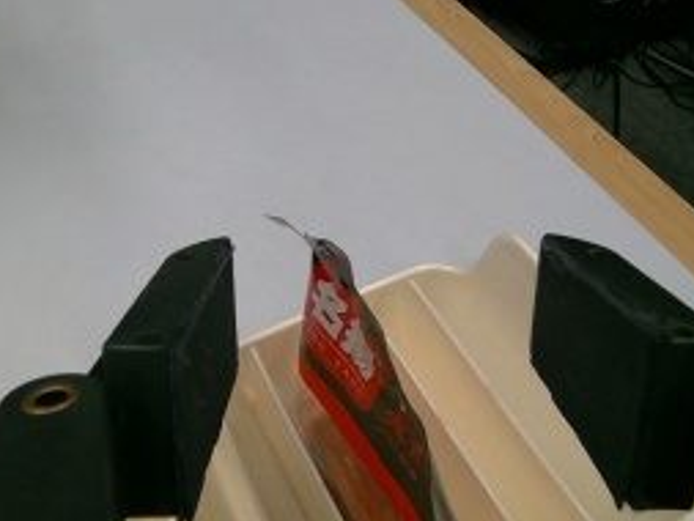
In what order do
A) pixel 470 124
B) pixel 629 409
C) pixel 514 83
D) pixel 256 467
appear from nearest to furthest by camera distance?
1. pixel 629 409
2. pixel 256 467
3. pixel 470 124
4. pixel 514 83

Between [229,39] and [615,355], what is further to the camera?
[229,39]

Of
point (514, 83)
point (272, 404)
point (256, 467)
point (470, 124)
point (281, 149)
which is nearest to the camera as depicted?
point (272, 404)

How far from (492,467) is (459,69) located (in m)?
0.331

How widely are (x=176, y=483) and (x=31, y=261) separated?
0.295 metres

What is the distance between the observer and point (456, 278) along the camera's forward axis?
290 mm

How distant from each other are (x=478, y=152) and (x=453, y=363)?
20.9cm

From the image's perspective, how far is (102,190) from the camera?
14.08 inches

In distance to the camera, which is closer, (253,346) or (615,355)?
(615,355)

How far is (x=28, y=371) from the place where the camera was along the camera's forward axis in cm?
28.7

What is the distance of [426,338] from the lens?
0.894 ft

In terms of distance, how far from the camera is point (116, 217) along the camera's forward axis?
34.7 cm

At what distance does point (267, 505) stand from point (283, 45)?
347mm

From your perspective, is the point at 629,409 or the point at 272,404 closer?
the point at 629,409

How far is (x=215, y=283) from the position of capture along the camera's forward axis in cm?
8.5

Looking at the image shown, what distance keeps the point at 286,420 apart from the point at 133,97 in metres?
0.282

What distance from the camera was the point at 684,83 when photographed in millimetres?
1686

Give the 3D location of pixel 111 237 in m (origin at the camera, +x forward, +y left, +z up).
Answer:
(0.339, 0.135, 0.013)

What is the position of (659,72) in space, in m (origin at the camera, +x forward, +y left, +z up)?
(1.706, -0.901, 0.542)

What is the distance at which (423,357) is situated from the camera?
0.909 ft

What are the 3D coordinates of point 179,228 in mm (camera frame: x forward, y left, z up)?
(349, 98, 19)

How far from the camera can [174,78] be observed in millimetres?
427

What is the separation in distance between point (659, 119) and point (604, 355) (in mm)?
1743
